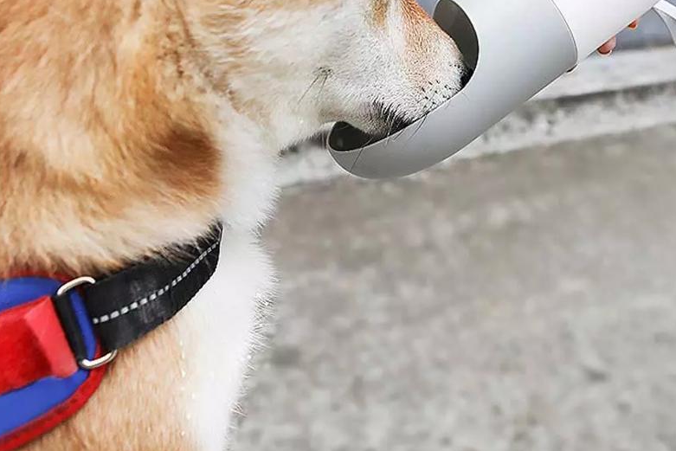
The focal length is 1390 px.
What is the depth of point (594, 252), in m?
1.038
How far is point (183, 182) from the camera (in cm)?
60.7
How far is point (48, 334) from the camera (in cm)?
56.1
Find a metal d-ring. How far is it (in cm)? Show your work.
Position in the image: (101, 357)
Edge pixels: (74, 279), (99, 366)
Apparent span = sqrt((99 - 74)^2 + (366 - 279)^2) = 91 px
Physical span: about 3.8 cm
Distance from the camera = focal length * physical span / apparent span = 1390 * 3.8 / 91 = 58.0 cm
